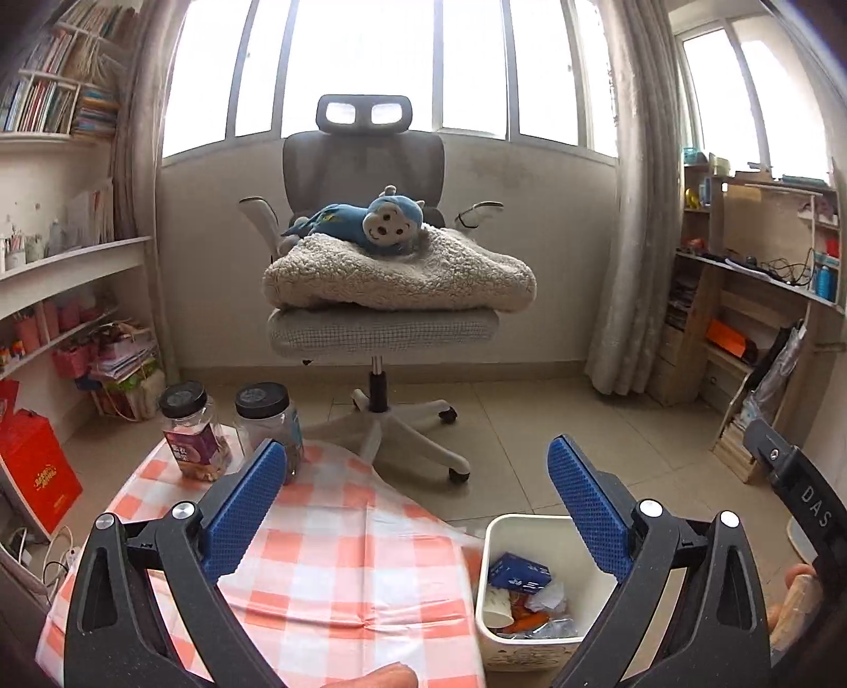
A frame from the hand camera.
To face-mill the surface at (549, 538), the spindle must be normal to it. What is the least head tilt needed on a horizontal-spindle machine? 9 degrees
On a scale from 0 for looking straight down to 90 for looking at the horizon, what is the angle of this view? 70 degrees
